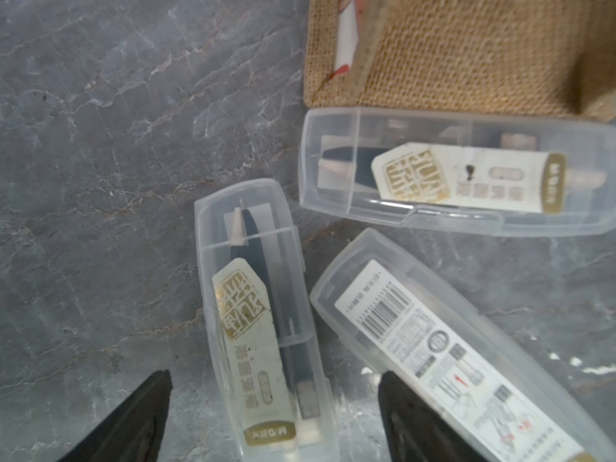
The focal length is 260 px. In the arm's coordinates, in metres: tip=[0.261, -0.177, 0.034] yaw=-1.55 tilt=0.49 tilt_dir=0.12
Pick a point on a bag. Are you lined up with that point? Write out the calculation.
Bag: pixel (467, 61)
Going straight down, the gripper lands at: (276, 363)
Error right in the picture ≈ 0.074 m
Error up in the picture ≈ 0.112 m
Picture right, in the arm's axes = (cos(yaw), sin(yaw)) = (cos(-1.55), sin(-1.55)) = (0.021, -1.000)
Picture up, in the arm's axes = (-sin(yaw), cos(yaw)) = (1.000, 0.021)
Move = error right × picture right + error up × picture up = 0.074 × (0.021, -1.000) + 0.112 × (1.000, 0.021) = (0.114, -0.072) m
New position = tip + move = (0.261, -0.177) + (0.114, -0.072) = (0.375, -0.249) m
Distance to move = √(0.114² + (-0.072)²) = 0.135 m
Lined up (within 0.02 m)? 0.135 ≥ 0.02, so no
